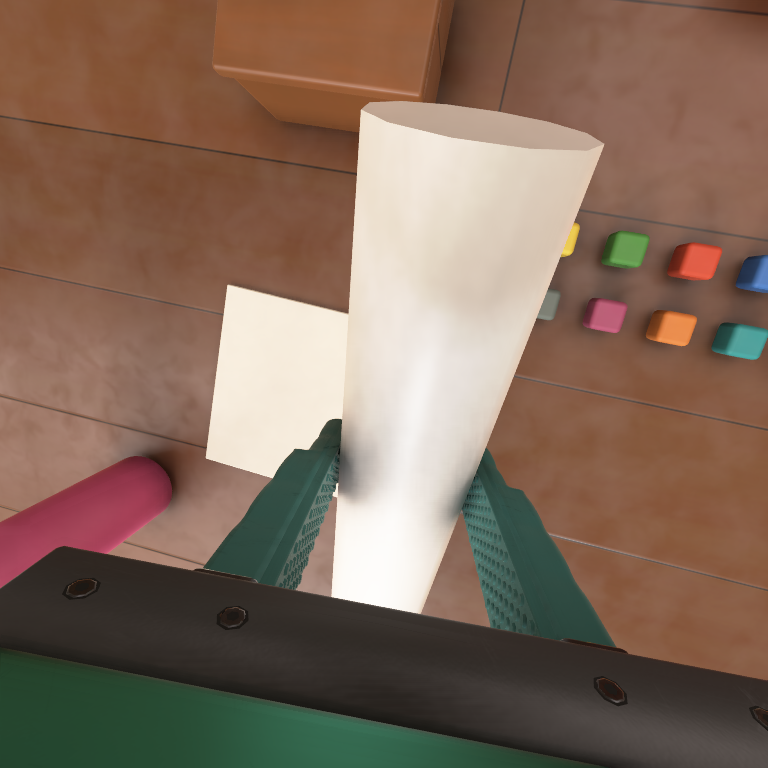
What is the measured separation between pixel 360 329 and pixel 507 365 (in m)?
0.04

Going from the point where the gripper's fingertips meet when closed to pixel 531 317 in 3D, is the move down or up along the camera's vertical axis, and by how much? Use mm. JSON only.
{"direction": "up", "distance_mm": 53}

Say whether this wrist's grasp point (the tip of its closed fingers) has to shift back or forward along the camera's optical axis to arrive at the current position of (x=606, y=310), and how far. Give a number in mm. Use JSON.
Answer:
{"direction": "forward", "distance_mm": 115}

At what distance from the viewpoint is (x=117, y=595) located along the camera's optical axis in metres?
0.07

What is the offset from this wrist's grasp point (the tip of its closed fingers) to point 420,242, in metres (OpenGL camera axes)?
(-0.002, 0.065, 0.114)

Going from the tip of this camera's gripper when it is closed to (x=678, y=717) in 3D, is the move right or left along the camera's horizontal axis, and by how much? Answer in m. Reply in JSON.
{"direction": "right", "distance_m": 0.033}

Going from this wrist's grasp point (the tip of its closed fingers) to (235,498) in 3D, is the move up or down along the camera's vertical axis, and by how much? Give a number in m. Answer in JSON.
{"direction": "down", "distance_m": 0.086}

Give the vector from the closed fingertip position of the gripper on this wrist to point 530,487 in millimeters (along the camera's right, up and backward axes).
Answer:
(125, -61, -179)

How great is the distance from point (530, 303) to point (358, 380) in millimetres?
54

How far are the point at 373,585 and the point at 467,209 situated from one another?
167 mm

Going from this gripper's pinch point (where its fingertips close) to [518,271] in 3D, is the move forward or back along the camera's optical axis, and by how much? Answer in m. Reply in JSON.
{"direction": "back", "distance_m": 0.110}

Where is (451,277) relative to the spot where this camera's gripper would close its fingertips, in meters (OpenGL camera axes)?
(0.005, 0.058, 0.111)

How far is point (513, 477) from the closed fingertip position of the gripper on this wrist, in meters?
0.22

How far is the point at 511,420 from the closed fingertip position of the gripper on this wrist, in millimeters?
198

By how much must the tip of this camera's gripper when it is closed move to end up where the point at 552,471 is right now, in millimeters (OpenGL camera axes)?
(142, -44, -173)

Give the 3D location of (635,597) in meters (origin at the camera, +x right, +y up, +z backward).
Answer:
(0.235, -0.199, -0.391)

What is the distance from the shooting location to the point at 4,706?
0.05 m

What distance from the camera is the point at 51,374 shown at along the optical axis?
1.457 feet

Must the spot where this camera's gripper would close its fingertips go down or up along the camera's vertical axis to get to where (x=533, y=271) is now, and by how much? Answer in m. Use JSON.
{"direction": "up", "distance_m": 0.061}

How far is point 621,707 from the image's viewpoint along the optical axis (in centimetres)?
6.1
